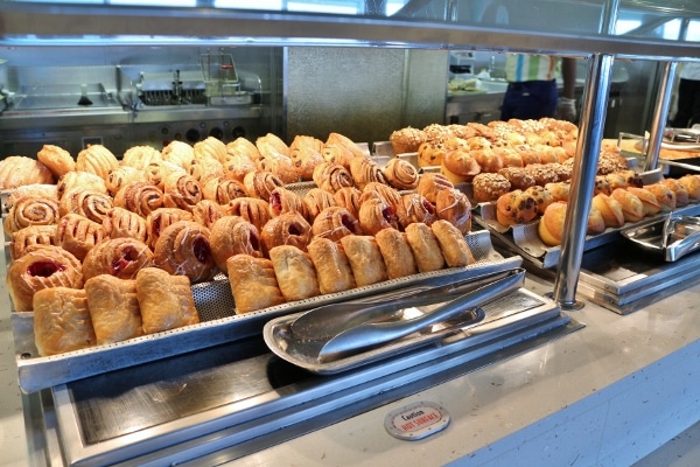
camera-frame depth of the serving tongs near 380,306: It's roughly 39.2 in from the lens.
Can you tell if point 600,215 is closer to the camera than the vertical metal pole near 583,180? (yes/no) no
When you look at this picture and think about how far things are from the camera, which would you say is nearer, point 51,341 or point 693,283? Point 51,341, I think.
